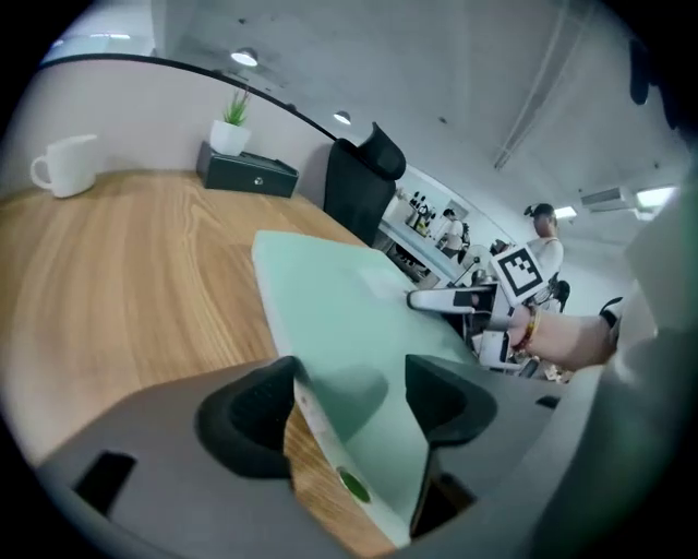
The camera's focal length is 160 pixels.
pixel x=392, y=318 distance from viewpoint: 13 centimetres.
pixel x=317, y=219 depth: 42 centimetres.
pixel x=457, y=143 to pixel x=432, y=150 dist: 69 centimetres.
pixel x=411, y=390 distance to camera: 7 centimetres.
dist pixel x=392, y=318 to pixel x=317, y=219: 36 centimetres.
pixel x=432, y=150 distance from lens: 347 centimetres.
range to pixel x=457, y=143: 307 centimetres.
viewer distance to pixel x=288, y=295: 11 centimetres.
